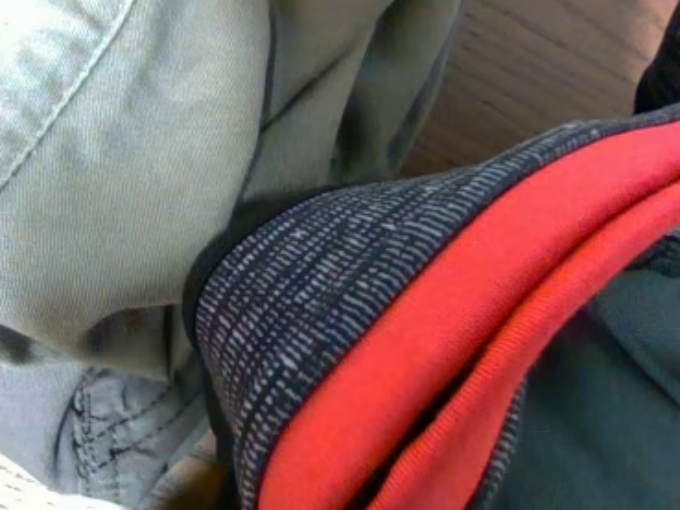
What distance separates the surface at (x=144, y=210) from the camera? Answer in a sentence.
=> In camera coordinates, the surface at (x=144, y=210) has a depth of 10 cm.
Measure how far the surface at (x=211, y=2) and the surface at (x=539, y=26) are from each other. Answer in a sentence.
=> Measured in 3D, the distance from the surface at (x=211, y=2) to the surface at (x=539, y=26) is 14 cm.
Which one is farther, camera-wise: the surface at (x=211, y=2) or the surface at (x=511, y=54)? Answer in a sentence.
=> Between the surface at (x=211, y=2) and the surface at (x=511, y=54), the more distant from the lens is the surface at (x=511, y=54).
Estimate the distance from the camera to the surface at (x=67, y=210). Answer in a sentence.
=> Looking through the camera, the surface at (x=67, y=210) is about 9 cm away.
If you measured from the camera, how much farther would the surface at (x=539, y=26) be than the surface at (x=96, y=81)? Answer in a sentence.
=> Behind the surface at (x=96, y=81), at a greater camera distance, sits the surface at (x=539, y=26), by 11 cm.
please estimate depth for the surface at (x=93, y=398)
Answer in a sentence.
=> The surface at (x=93, y=398) appears at a camera distance of 14 cm.
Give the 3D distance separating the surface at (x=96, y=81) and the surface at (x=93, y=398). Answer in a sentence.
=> Going straight from the surface at (x=96, y=81) to the surface at (x=93, y=398) covers 8 cm.
